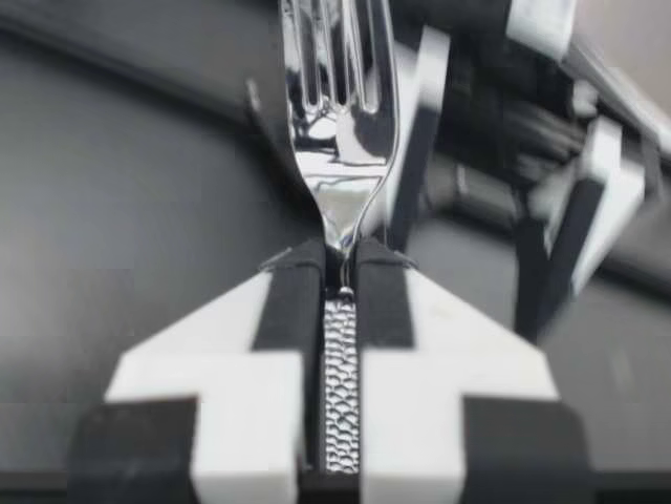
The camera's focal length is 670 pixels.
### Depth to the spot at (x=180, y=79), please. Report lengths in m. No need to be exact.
0.55 meters.

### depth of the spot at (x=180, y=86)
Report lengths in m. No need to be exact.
0.54 meters.

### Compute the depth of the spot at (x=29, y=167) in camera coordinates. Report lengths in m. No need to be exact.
0.48 meters.

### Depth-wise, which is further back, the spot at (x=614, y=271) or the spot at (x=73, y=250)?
The spot at (x=614, y=271).

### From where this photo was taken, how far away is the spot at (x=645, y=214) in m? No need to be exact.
0.71 meters.

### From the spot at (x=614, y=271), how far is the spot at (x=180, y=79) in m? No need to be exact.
0.43 meters.

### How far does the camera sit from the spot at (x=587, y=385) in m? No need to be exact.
0.56 meters.

